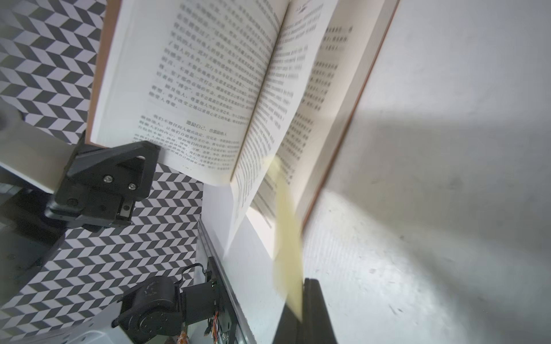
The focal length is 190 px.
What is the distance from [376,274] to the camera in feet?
0.383

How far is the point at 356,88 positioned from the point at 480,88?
6.1 centimetres

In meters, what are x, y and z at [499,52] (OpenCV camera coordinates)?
(0.089, -0.048, 0.079)

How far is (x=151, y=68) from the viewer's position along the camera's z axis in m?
0.164

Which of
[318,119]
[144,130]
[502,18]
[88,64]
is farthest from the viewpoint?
[88,64]

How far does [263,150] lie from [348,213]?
99mm

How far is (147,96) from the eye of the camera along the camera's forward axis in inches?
6.83

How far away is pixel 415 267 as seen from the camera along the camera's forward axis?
0.330ft

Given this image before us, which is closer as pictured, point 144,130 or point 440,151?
point 440,151

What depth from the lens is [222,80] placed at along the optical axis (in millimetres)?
187

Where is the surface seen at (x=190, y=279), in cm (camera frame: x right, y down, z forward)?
(-33.7, 35.3, 71.0)

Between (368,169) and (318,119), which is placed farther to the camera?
(318,119)

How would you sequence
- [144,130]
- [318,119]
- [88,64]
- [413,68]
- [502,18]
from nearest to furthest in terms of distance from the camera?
[502,18] → [413,68] → [318,119] → [144,130] → [88,64]

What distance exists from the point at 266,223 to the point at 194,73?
153 mm

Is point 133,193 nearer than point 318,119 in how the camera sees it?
No

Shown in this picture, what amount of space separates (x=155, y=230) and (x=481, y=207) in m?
0.728

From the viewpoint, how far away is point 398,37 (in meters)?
0.110

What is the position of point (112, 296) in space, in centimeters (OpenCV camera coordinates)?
(-52.5, 34.5, 59.3)

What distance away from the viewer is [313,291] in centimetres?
7.6

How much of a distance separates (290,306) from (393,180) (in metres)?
0.084

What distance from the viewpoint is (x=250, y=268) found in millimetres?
274

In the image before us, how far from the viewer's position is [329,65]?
0.467 ft

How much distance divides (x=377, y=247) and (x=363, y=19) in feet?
0.442
